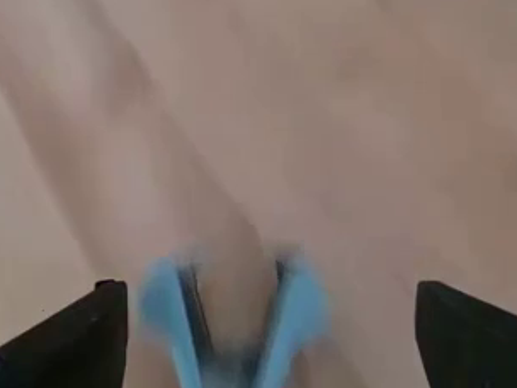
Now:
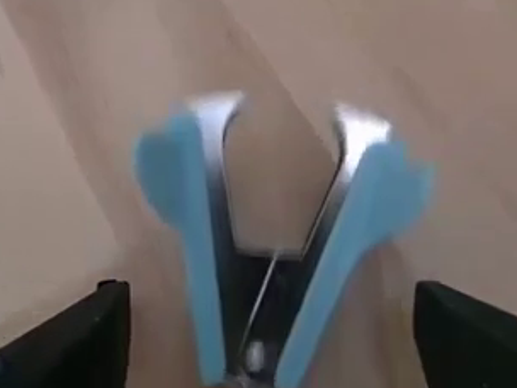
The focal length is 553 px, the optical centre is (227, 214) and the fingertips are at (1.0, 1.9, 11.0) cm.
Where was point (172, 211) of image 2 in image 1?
[163, 328]
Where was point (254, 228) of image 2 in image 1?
[225, 335]
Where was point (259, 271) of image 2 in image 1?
[227, 369]
